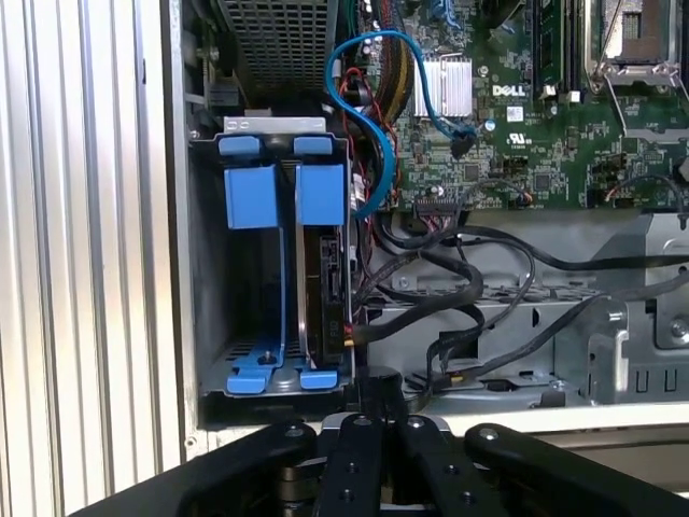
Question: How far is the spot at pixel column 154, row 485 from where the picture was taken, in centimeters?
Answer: Estimated at 8.3 cm.

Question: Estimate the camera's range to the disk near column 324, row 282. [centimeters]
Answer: Close to 19.4 cm.

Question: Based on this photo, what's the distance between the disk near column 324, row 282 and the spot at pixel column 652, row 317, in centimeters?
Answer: The distance is about 21.6 cm.

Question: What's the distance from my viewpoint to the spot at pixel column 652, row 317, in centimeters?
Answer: 26.5 cm, roughly.

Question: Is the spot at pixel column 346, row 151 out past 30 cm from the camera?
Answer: No

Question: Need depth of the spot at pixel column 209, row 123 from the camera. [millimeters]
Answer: The spot at pixel column 209, row 123 sits about 197 mm away.

